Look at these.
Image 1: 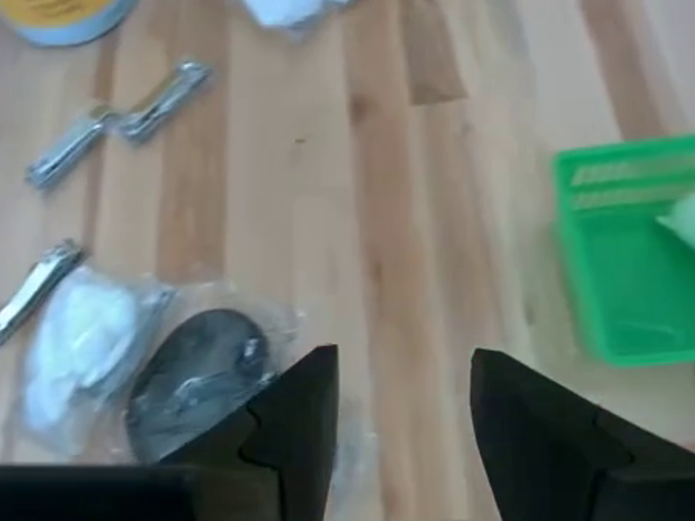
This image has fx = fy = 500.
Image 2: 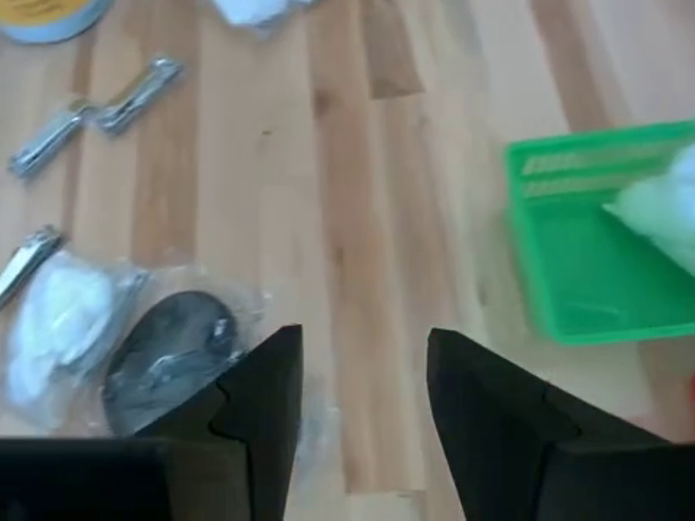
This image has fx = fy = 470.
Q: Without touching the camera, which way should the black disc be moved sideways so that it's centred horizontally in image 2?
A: Right.
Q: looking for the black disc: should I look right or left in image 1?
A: Left.
